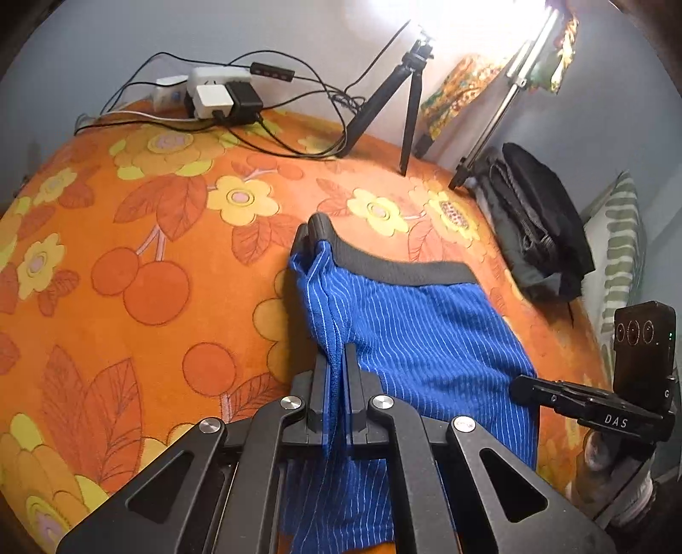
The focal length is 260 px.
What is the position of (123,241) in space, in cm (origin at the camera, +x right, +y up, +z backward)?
(-16.6, 3.2, -15.3)

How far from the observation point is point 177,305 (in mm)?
147

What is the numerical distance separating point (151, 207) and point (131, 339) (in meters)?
0.119

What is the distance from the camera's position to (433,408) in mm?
139

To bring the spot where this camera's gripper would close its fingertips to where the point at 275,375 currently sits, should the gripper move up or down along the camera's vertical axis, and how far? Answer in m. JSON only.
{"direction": "down", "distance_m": 0.020}

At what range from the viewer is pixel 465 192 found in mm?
450

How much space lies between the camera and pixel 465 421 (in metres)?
0.066

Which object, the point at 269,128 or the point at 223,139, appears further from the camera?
the point at 269,128

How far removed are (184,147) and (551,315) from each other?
1.948ft

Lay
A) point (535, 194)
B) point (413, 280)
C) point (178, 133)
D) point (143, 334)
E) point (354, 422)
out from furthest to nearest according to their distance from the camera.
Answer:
point (535, 194) → point (178, 133) → point (413, 280) → point (143, 334) → point (354, 422)

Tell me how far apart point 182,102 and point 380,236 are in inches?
13.77

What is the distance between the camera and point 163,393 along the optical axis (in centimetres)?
11.4

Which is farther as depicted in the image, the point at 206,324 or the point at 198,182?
the point at 198,182

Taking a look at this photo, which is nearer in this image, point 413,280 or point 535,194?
point 413,280

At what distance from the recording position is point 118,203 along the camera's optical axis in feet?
0.551

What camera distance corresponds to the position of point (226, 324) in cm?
15.3

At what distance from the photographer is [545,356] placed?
0.876ft

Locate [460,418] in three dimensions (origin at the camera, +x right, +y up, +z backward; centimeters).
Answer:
(3.9, -4.2, -6.8)

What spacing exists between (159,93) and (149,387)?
0.377 metres

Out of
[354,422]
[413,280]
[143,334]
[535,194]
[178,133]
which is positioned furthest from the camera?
[535,194]

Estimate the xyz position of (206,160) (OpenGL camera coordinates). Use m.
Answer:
(-0.139, 0.131, -0.234)

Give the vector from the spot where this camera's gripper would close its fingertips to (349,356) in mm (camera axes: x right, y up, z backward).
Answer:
(6, 4, 22)

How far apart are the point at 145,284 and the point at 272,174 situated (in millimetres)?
170

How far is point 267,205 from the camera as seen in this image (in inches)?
8.84

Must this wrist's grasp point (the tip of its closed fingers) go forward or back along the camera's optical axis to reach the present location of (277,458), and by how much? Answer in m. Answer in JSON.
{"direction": "back", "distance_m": 0.076}

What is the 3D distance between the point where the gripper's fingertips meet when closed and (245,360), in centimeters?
5.7

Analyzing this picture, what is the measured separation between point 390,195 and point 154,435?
13.09 inches
